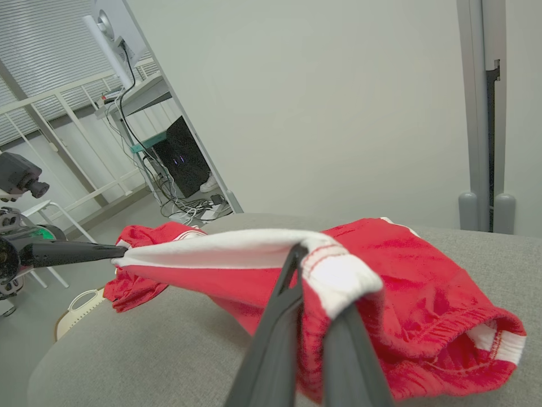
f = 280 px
> The spot at x=509, y=113 further away than the spot at x=43, y=65? Yes or no?
No
> So how far away from us is the spot at x=527, y=315 in this picture?
7.8 inches
> What distance is the spot at x=89, y=346 from the camera at?
17.5 inches
> Can you see whether the spot at x=10, y=56 or the spot at x=453, y=54 is farther from the camera?
The spot at x=10, y=56
